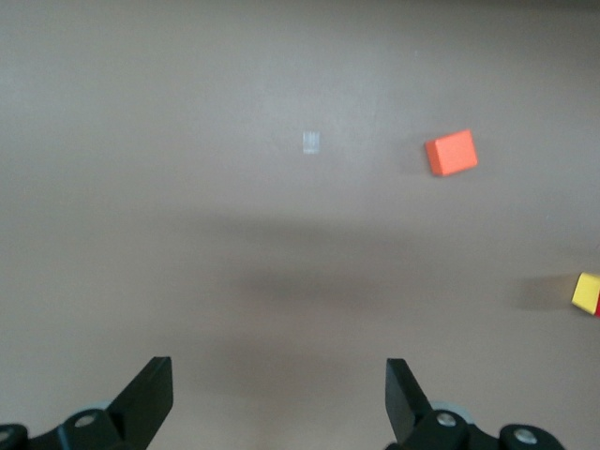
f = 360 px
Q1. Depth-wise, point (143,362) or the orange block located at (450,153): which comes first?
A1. Should be the orange block located at (450,153).

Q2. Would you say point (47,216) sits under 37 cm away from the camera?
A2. no

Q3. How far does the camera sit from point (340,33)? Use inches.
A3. 20.2 in from the camera.

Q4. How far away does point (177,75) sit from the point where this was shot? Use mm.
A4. The camera is 532 mm from point (177,75).

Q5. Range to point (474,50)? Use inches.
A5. The depth is 20.1 in.

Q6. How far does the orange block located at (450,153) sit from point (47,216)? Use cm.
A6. 62.0 cm

